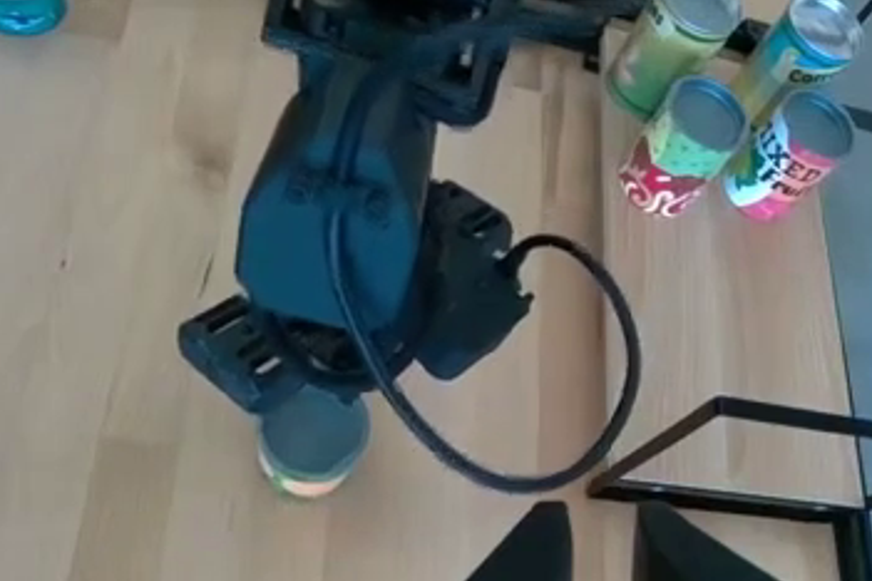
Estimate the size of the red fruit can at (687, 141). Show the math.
Real size ~ 10.3 cm
Edges: (642, 209), (724, 88)
Size in the image = sqrt((724 - 642)**2 + (209 - 88)**2) = 146 px
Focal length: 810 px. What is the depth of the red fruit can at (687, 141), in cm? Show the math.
Distance from the camera = focal length * real size / size in the image = 810 * 10.3 / 146 = 57.1 cm
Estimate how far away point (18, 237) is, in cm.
51.9
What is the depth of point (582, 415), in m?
0.597
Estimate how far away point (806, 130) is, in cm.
59.6
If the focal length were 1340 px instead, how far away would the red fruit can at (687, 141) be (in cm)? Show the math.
Distance from the camera = focal length * real size / size in the image = 1340 * 10.3 / 146 = 94.5 cm
